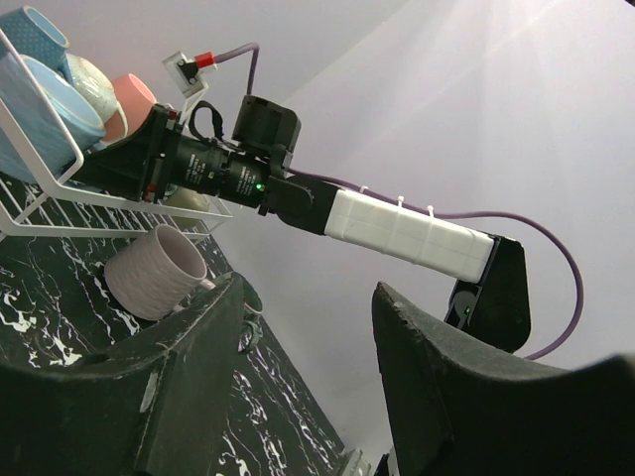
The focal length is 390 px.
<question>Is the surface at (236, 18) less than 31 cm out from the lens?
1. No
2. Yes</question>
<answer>1</answer>
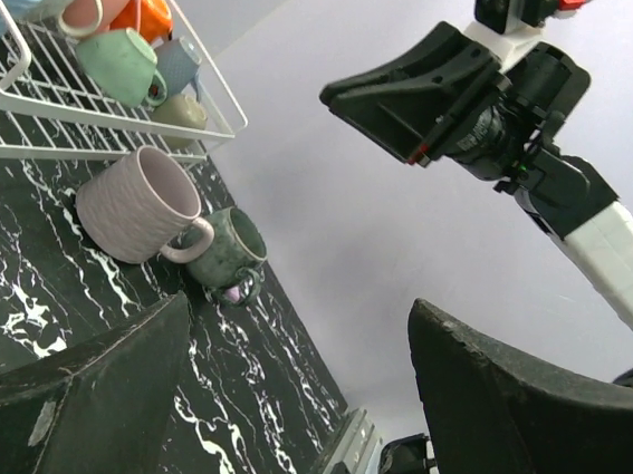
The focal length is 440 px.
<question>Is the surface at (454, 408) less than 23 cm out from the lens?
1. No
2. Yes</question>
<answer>2</answer>
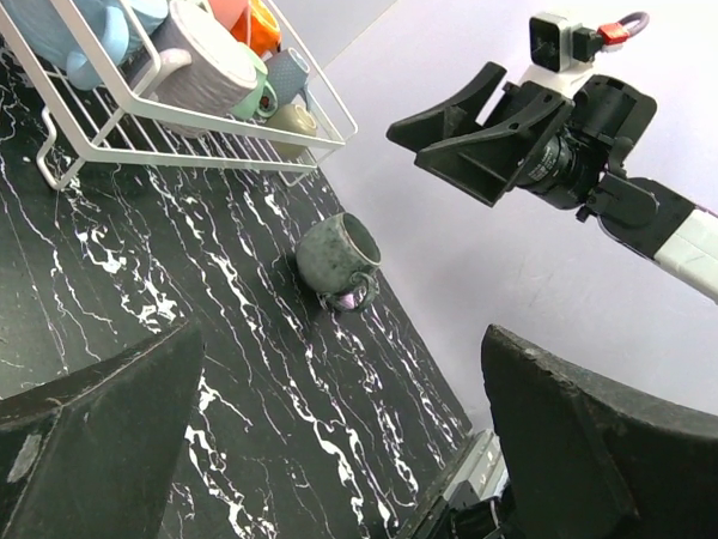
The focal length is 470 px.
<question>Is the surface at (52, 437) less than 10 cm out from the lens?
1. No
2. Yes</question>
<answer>2</answer>
